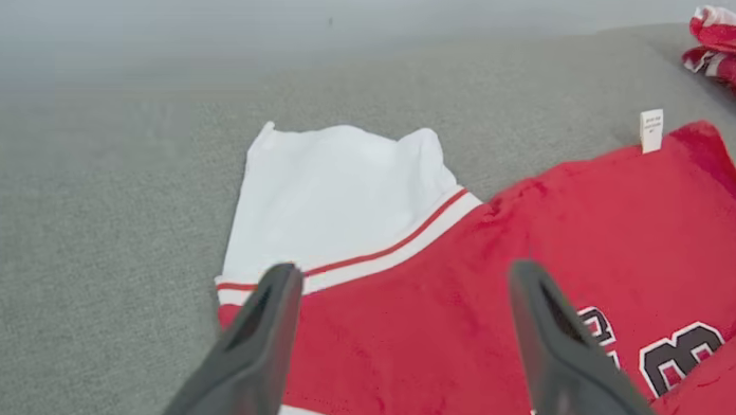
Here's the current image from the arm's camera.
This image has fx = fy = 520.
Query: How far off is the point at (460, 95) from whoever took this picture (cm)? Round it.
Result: Roughly 38 centimeters from the viewpoint.
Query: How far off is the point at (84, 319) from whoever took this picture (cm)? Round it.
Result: Roughly 23 centimeters from the viewpoint.
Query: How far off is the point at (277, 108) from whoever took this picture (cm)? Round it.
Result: Roughly 34 centimeters from the viewpoint.
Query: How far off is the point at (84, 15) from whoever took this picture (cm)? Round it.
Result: Roughly 45 centimeters from the viewpoint.
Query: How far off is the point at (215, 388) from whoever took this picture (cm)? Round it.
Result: Roughly 7 centimeters from the viewpoint.
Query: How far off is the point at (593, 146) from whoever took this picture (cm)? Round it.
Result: Roughly 38 centimeters from the viewpoint.
